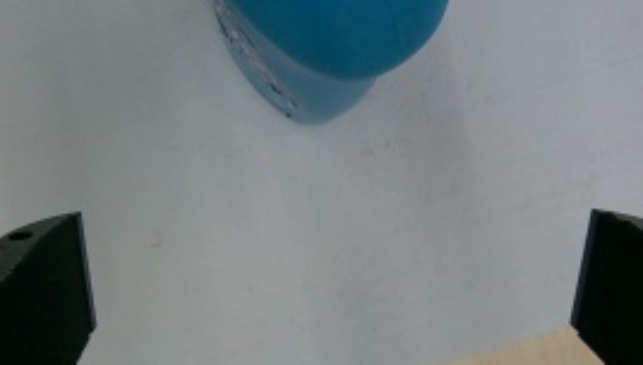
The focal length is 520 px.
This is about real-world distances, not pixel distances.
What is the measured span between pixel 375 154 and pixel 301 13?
16.5cm

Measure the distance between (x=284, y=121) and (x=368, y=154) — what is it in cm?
4.5

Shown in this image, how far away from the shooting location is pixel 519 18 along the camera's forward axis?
0.885ft

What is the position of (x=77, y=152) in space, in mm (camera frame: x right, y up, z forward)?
(-123, 15, 254)

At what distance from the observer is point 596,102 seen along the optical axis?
274mm

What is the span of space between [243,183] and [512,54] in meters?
0.149

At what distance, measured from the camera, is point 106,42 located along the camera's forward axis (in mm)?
254

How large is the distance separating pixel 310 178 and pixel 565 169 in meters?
0.128

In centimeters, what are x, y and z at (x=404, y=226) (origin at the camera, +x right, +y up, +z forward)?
(4.1, -2.3, 26.8)

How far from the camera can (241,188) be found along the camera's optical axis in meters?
0.261

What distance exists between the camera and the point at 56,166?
25.4cm

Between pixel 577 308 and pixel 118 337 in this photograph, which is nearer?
pixel 577 308

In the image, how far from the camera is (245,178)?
0.261 m

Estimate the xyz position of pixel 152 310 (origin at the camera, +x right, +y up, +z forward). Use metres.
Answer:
(-0.087, -0.066, 0.259)

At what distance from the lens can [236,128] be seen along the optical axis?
260 millimetres

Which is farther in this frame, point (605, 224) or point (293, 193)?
point (293, 193)

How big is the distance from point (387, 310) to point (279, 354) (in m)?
0.059

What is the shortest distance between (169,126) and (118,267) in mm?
77

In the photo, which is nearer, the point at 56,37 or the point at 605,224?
the point at 605,224

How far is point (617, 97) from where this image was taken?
0.275 metres

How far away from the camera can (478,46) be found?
26.9cm
